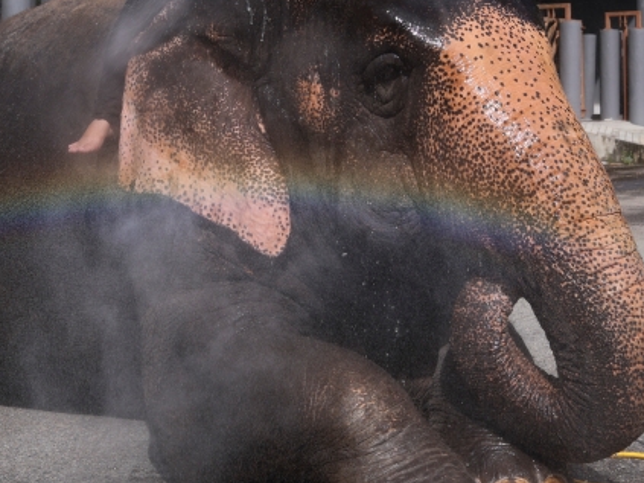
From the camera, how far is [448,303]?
11.2ft

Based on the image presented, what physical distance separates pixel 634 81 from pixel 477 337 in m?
21.5

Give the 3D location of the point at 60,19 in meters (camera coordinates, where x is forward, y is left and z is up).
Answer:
(4.79, 0.95, 0.80)

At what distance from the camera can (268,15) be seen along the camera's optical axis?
3673mm

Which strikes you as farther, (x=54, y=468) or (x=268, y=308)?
(x=54, y=468)

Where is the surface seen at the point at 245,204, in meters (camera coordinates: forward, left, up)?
(3.62, 0.21, 0.10)

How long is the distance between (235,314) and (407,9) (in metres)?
0.89

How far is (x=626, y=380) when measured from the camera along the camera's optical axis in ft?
10.0

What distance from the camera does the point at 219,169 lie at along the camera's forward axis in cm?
363

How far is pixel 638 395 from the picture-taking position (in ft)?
10.1

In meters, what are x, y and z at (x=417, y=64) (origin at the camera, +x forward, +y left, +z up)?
(3.28, -0.23, 0.43)

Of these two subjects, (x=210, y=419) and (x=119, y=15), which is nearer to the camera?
(x=210, y=419)

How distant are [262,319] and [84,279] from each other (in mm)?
1143

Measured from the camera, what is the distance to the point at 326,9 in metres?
3.52

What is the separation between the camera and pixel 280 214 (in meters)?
3.60

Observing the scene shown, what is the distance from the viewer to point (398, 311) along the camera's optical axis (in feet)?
12.1

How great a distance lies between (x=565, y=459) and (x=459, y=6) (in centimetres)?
113

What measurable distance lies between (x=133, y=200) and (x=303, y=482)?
0.96 metres

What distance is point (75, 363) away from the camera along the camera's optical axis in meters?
4.83

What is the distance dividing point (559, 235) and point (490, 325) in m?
0.30

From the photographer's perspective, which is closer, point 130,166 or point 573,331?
point 573,331
